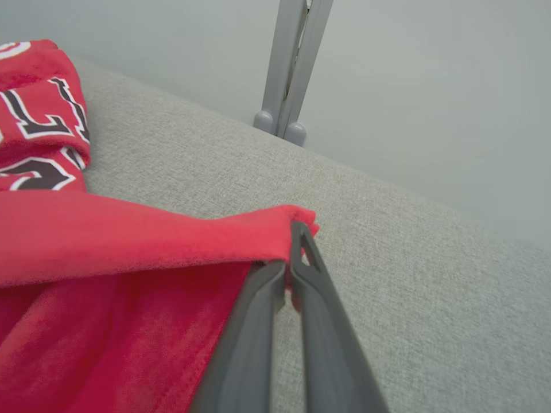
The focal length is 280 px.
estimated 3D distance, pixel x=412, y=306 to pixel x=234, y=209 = 121 mm
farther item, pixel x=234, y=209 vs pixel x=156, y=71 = Pixel x=156, y=71
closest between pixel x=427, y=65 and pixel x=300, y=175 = Pixel x=300, y=175
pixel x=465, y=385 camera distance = 137 mm
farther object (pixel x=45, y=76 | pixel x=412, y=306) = Pixel x=45, y=76
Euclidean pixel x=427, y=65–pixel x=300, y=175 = 342 mm
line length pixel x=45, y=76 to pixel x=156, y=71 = 449 mm
